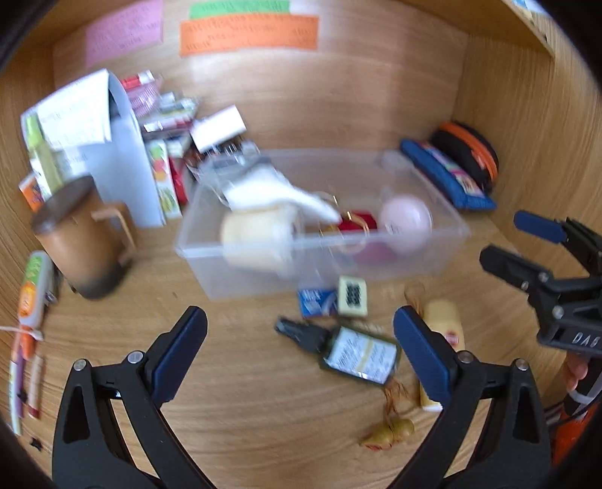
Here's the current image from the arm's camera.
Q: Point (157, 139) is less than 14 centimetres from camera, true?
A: no
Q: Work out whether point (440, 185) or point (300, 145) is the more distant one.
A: point (300, 145)
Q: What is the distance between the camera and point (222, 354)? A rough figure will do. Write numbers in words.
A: seventeen centimetres
